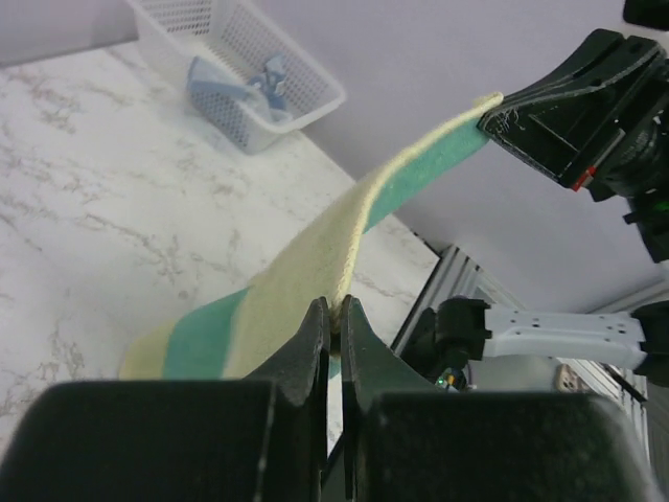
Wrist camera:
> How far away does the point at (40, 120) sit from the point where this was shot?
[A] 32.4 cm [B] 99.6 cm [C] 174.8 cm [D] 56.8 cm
[D] 56.8 cm
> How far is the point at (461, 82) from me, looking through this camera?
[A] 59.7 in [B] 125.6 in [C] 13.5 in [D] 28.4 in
[D] 28.4 in
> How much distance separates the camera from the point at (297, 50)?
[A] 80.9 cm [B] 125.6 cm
[A] 80.9 cm
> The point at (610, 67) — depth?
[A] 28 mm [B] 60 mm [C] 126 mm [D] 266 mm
[D] 266 mm
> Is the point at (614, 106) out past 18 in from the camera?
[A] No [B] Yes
[A] No
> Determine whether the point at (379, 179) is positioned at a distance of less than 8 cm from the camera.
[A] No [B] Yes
[A] No
